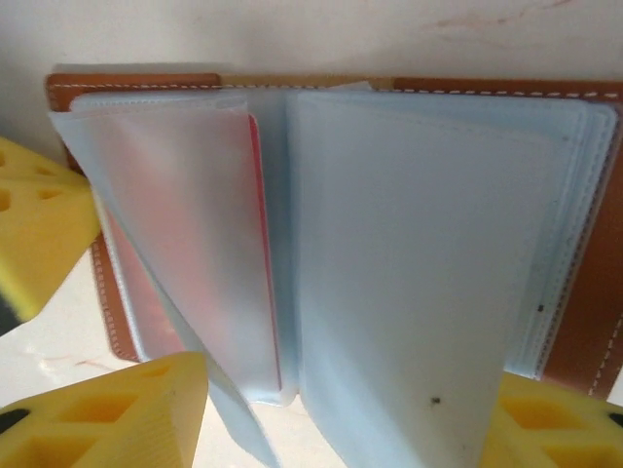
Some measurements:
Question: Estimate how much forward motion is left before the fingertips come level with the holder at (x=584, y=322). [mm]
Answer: ~8 millimetres

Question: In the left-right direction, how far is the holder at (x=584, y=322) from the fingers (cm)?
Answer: right by 6.9 centimetres

